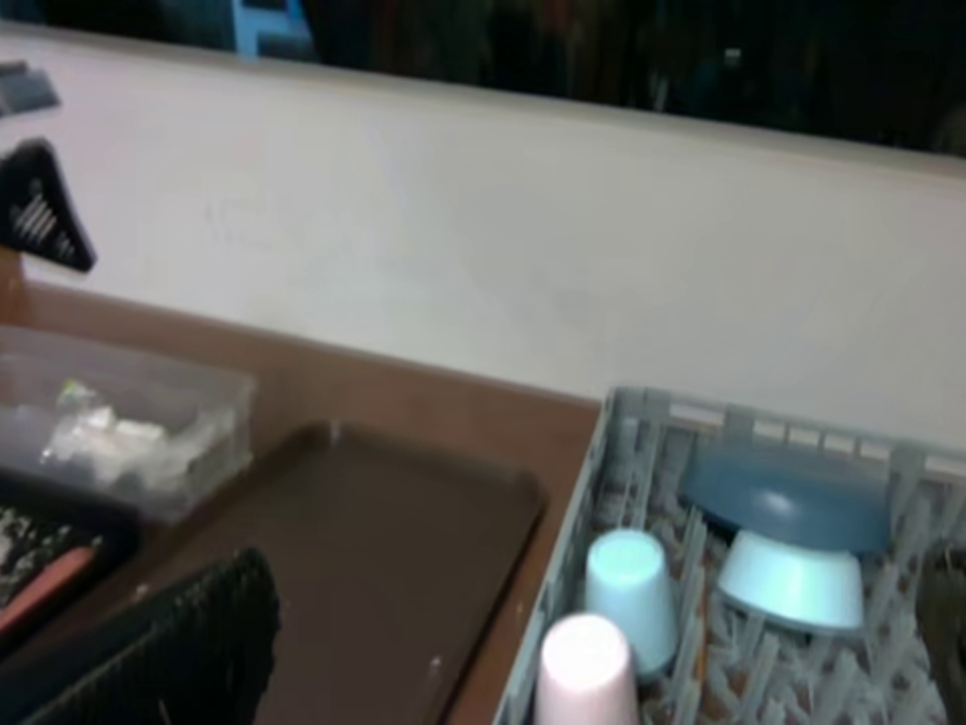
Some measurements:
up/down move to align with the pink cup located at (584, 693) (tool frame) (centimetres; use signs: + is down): 27
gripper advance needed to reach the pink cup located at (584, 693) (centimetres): 20
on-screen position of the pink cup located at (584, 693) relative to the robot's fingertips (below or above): below
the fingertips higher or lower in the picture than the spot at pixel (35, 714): higher
